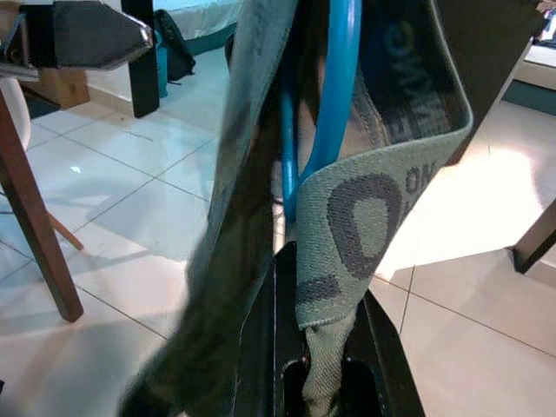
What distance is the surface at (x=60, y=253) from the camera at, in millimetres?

805 mm.

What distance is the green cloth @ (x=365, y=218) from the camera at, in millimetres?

67 mm.

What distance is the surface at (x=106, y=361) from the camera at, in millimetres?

845 mm.

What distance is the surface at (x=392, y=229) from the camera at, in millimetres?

71 mm.

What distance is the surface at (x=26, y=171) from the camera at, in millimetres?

689 mm.

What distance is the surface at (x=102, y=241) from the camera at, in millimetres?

1120 mm.

